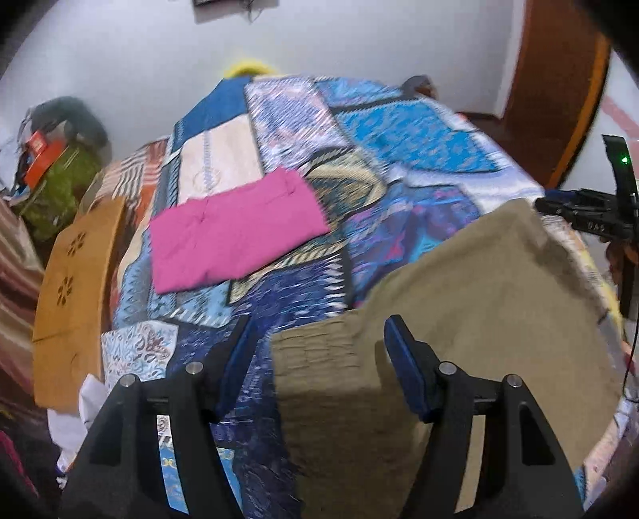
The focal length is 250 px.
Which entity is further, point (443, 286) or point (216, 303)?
point (216, 303)

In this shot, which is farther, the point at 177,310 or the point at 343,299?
the point at 177,310

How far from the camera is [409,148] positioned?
0.360 m

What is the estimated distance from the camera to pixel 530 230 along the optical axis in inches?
9.37

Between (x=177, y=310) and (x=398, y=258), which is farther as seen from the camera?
(x=177, y=310)

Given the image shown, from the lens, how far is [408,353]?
0.081m

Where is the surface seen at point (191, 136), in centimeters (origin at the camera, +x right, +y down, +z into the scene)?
(-28.7, -26.9, 44.4)

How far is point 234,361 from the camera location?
0.080 m

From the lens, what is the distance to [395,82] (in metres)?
1.238

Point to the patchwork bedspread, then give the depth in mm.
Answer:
(411, 132), 391 mm

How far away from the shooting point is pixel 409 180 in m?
0.285

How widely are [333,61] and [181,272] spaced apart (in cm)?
137.3

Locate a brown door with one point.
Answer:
(559, 80)

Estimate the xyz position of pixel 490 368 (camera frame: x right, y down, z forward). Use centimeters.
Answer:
(12.2, 8.0, 13.1)

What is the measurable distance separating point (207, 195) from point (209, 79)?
3.455 ft

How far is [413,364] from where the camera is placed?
7.5 centimetres

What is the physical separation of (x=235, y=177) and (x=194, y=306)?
9.70 inches

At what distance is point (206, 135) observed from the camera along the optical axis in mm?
436

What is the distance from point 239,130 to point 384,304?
0.446 m
